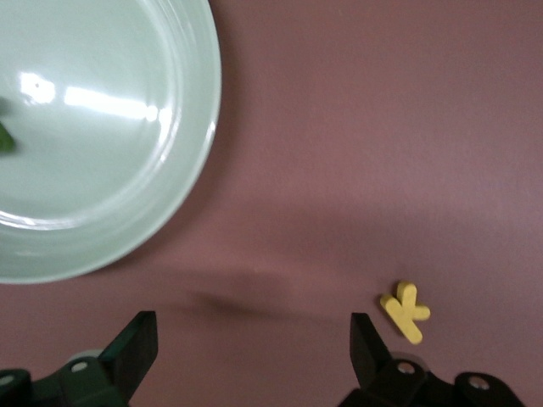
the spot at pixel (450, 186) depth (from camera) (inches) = 7.7
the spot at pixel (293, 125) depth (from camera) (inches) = 7.3
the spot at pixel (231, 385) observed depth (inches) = 7.9
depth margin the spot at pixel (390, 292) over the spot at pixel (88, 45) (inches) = 1.2
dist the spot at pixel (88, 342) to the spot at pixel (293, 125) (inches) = 6.9
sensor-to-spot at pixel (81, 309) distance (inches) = 7.5
